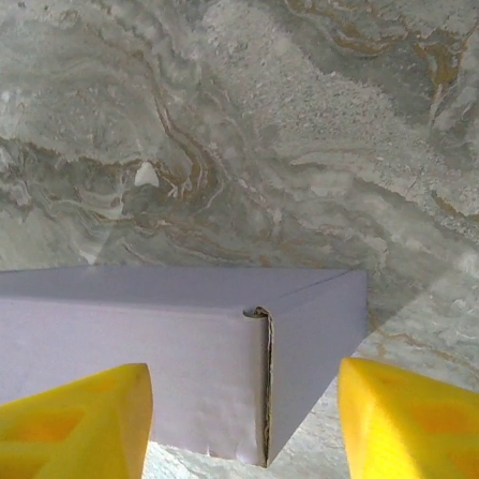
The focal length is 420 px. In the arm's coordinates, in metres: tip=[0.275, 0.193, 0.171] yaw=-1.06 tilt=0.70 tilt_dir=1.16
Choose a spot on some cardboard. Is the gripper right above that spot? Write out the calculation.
Cardboard: pixel (242, 345)
Going straight down, the gripper lands at: (297, 350)
Gap right in the picture ~ -0.009 m
Gap up in the picture ~ 0.004 m
Picture right, in the arm's axes = (cos(yaw), sin(yaw)) = (cos(-1.06), sin(-1.06)) = (0.489, -0.872)
Picture up, in the arm's axes = (-sin(yaw), cos(yaw)) = (0.872, 0.489)
Move = gap right * picture right + gap up * picture up = -0.009 * (0.489, -0.872) + 0.004 * (0.872, 0.489) = (-0.001, 0.010) m
Target = tip + move = (0.275, 0.193) + (-0.001, 0.010) = (0.274, 0.203) m
Distance to move = sqrt((-0.001)**2 + 0.010**2) = 0.010 m
Lined up (within 0.02 m)? 0.010 < 0.02, so yes
